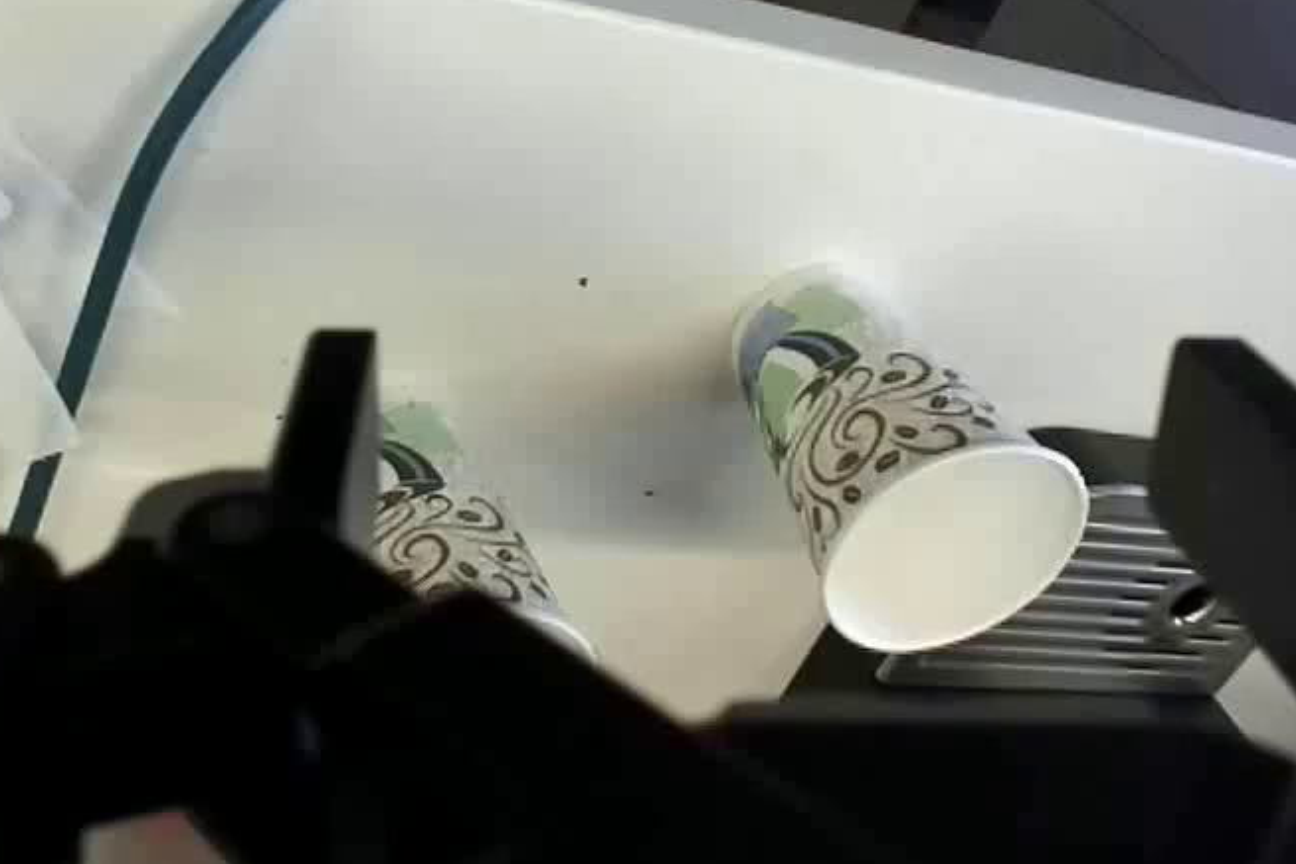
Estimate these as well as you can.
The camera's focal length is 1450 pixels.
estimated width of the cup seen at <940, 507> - 7.3 cm.
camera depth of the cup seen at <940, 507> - 44.3 cm.
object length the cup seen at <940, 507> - 12.5 cm.
